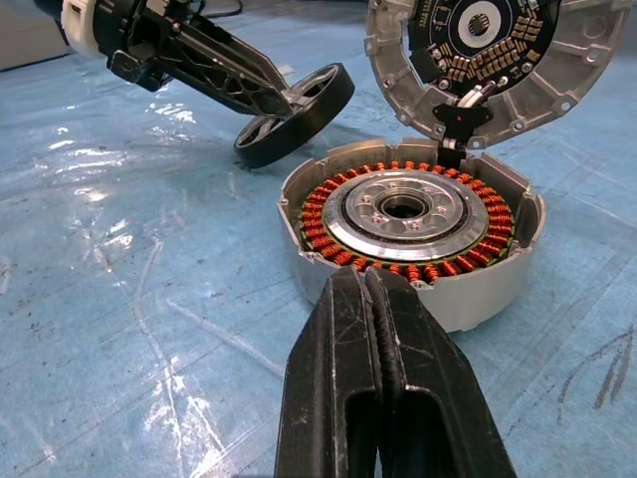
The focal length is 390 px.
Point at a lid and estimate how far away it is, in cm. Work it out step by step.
Position in the image: (533, 54)
Edge pixels: (374, 74), (600, 74)
Apparent size = 600 - 374 = 226 px
True size ≈ 8.5 cm
Distance from the camera = focal length · true size / apparent size = 390 · 8.5 / 226 = 14.7 cm
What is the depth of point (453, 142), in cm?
17.2
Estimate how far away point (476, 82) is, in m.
0.161
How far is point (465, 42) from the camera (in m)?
0.157
